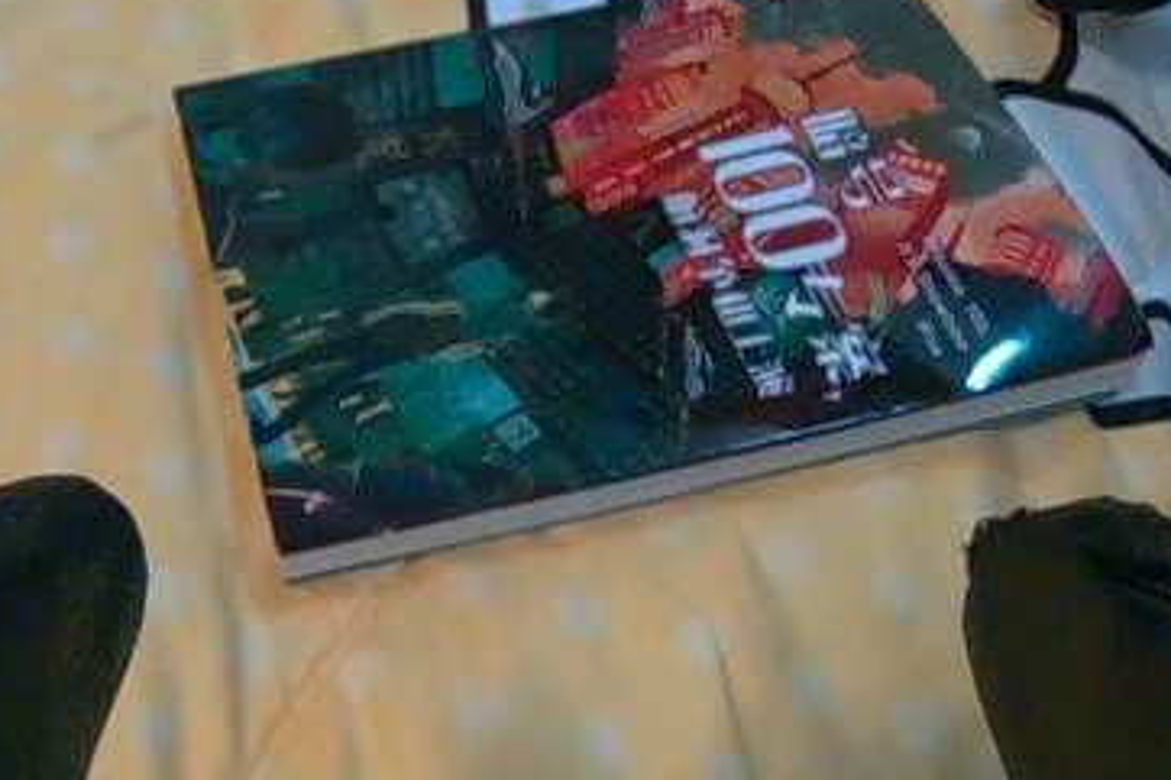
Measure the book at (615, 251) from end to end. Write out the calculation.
Physical span ≈ 20.0 cm
Opposite edges: (232, 335), (1041, 159)
Span in pixels = √((1041 - 232)² + (335 - 159)²) = 828 px
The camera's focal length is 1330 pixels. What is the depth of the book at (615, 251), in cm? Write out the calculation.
Depth = focal length × physical span / span in pixels = 1330 × 20.0 / 828 = 32.1 cm
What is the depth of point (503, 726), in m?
0.259
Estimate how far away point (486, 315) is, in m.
0.301
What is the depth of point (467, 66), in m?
0.345
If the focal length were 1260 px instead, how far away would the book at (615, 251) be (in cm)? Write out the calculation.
Depth = focal length × physical span / span in pixels = 1260 × 20.0 / 828 = 30.4 cm
